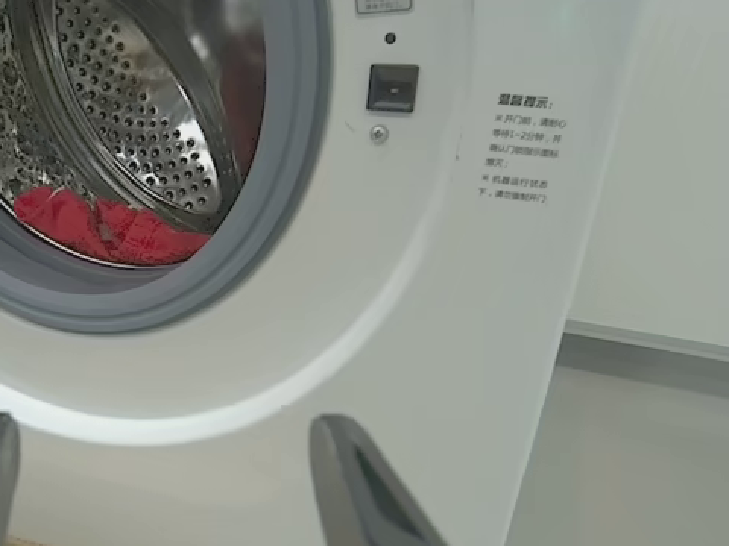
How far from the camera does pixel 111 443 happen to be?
460 mm

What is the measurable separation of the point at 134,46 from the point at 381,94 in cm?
46.1

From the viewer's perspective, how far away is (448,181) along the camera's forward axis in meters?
0.359

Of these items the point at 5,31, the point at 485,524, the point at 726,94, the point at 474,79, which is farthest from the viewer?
the point at 726,94

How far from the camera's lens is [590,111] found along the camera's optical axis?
340 millimetres

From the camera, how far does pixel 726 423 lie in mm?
994

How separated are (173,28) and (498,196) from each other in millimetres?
479

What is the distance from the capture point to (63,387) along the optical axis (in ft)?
1.551

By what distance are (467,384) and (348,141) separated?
0.132m

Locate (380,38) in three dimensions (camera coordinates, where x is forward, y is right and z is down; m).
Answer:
(0.358, 0.004, -0.102)

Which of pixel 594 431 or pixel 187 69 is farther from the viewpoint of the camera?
pixel 594 431

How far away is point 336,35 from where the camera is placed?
36.0 centimetres

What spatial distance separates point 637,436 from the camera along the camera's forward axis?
94.8 cm

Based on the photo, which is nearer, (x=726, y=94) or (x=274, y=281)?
(x=274, y=281)

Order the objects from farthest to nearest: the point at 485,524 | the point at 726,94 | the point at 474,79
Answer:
the point at 726,94 → the point at 485,524 → the point at 474,79

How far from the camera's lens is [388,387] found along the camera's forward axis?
0.406 m

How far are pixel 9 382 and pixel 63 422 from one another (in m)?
0.051

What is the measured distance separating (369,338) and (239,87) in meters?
0.414

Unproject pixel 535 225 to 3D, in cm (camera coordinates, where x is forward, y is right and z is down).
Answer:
(36.2, 6.9, -1.9)

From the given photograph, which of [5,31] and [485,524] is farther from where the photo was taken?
[5,31]

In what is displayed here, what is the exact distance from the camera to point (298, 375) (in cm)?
42.9

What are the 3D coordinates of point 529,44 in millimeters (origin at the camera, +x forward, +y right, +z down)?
(334, 60, -88)

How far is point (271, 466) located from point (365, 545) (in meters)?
0.371
